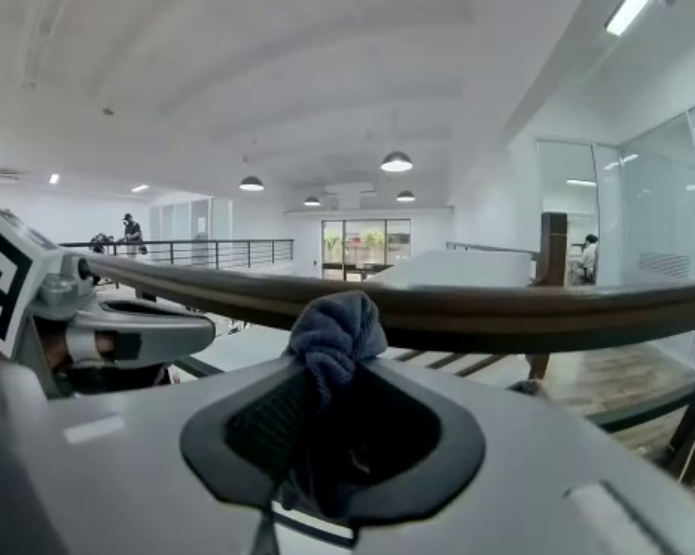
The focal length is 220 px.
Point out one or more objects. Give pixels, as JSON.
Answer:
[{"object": "handrail", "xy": [542, 311]}, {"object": "cloth", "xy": [337, 325]}]

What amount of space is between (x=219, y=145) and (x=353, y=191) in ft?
12.41

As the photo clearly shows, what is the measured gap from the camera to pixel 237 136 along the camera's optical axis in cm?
409.1

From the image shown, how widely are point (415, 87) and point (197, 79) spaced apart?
137.43 inches

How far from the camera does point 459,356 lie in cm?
163.9

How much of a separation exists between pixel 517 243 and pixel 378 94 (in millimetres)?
3084

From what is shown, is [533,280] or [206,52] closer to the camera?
[533,280]

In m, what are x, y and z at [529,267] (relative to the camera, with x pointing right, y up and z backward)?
(1.337, 0.039, -1.410)

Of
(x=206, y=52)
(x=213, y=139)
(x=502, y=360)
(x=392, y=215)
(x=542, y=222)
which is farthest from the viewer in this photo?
(x=392, y=215)

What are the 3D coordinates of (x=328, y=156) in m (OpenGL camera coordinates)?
(-0.489, 3.084, -5.225)

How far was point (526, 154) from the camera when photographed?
1.98 metres

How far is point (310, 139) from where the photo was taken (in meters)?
4.43

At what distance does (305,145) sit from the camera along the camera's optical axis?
15.337ft

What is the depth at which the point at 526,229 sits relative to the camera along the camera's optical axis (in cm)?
210.8

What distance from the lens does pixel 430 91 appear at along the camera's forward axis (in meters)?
2.76

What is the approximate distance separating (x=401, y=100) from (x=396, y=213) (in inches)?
170.55

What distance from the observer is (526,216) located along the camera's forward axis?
2090 millimetres

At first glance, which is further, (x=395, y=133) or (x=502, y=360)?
(x=395, y=133)
